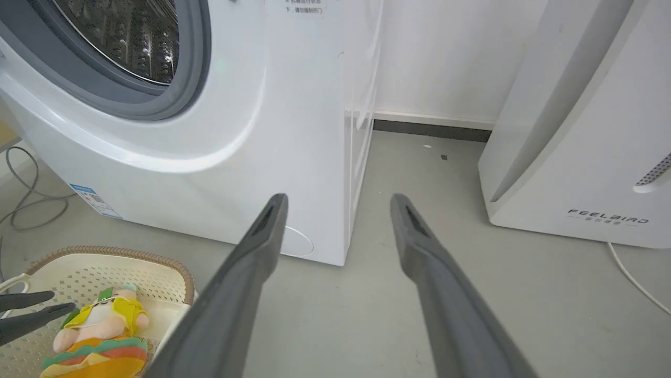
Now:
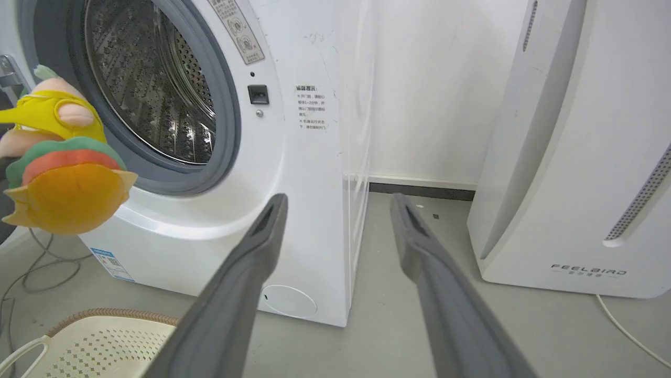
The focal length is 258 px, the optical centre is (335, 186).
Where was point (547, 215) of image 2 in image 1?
[578, 154]
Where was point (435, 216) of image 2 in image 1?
[443, 157]
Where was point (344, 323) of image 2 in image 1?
[341, 263]
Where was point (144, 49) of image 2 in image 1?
out of view
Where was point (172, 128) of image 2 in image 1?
[144, 46]
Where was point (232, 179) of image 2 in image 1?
[205, 101]
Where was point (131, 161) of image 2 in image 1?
[90, 79]
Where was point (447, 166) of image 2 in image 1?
[463, 101]
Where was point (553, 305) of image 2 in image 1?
[561, 252]
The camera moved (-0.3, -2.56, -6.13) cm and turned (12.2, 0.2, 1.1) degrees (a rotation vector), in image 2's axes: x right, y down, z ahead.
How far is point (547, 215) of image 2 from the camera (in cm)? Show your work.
Match in image 1: (578, 154)
Lens distortion: too large to triangulate
Depth ≈ 45.4 cm
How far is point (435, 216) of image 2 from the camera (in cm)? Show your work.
Match in image 1: (443, 157)
Lens distortion: small
Corrected for the turn = (443, 157) rotated by (-12.2, -0.2, -1.1) degrees = (442, 210)
Parallax in x = 442 − 435 = 7 px, too small to triangulate
Depth ≈ 83.6 cm
